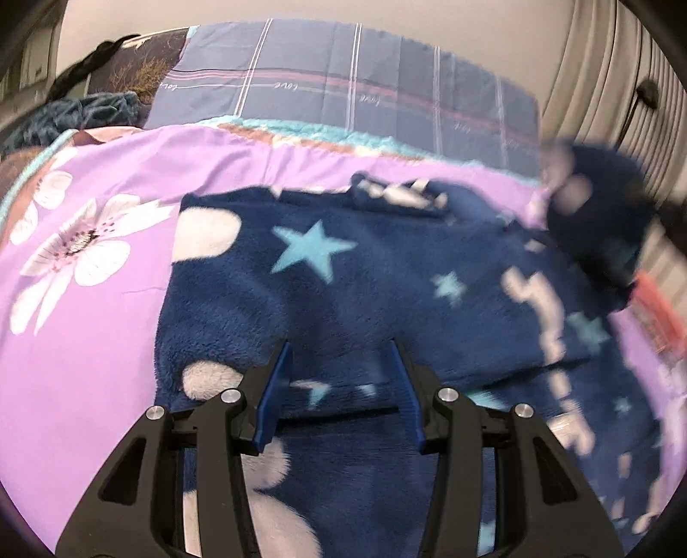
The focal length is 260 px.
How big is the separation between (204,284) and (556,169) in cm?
160.4

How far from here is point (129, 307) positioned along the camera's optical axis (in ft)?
0.465

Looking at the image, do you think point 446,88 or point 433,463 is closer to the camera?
point 433,463

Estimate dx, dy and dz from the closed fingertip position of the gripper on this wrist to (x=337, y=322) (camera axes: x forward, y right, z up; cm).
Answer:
(1.3, -0.2, 1.2)

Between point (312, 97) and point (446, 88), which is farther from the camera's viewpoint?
point (446, 88)

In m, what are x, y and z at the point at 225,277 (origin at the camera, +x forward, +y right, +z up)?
(0.143, -0.067, 0.001)

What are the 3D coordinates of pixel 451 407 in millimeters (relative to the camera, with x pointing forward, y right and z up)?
(66, 32, -37)

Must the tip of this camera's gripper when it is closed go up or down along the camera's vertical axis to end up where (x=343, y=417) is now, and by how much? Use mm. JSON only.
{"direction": "down", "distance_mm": 30}

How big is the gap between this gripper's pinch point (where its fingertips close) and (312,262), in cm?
5.8

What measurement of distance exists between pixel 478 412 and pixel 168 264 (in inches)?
8.48

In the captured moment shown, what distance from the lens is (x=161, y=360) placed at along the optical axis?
10.6 centimetres

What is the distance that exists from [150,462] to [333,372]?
0.096 m

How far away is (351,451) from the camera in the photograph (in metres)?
0.100

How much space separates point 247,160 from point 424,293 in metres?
0.443

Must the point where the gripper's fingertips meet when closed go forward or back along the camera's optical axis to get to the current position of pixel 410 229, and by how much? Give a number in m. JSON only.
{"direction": "forward", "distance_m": 0.072}

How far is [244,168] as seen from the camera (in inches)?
17.28

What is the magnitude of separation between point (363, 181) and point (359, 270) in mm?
130

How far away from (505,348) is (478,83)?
3.607 ft

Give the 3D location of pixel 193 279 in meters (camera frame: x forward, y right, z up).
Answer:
(0.137, -0.086, 0.000)

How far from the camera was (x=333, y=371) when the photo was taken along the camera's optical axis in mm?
126

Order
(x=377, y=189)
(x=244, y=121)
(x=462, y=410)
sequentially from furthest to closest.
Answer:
(x=244, y=121) → (x=377, y=189) → (x=462, y=410)

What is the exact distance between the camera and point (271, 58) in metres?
0.569

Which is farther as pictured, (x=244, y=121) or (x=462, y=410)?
(x=244, y=121)

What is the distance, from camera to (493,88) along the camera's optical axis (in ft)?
2.421

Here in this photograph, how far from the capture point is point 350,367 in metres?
0.130

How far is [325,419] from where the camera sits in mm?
110

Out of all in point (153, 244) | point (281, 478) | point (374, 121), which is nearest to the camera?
point (281, 478)
